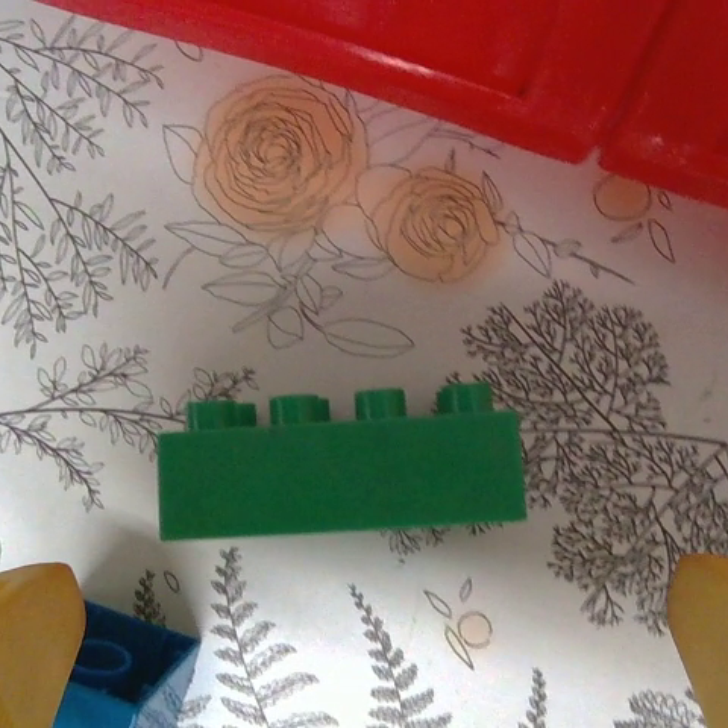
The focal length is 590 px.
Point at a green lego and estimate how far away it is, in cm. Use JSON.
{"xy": [308, 473], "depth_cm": 10.2}
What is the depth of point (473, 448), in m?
0.101
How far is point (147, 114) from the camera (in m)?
0.143
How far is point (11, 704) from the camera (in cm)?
7.6
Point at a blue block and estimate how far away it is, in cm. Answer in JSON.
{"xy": [132, 671], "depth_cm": 11.5}
